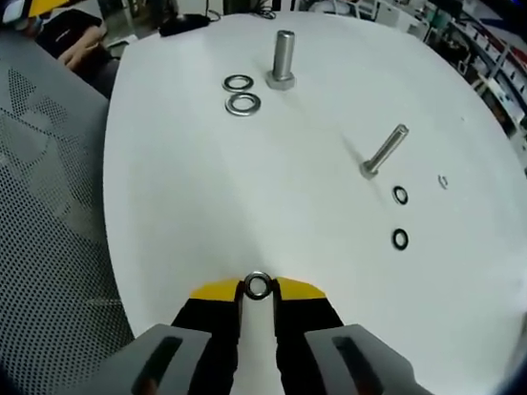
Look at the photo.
Looking from the bottom of the picture upward, is the small washer near x=257, y=275 seen earlier than the metal washer near x=242, y=113? Yes.
When rendering a z-buffer whose values increase with distance from the camera, which has the larger value, the metal washer near x=242, y=113 or the small washer near x=257, y=275? The metal washer.
Sorting objects by depth in ascending order, with depth measured from the camera, which comes last, the small washer near x=257, y=275 or the metal washer near x=242, y=113? The metal washer.
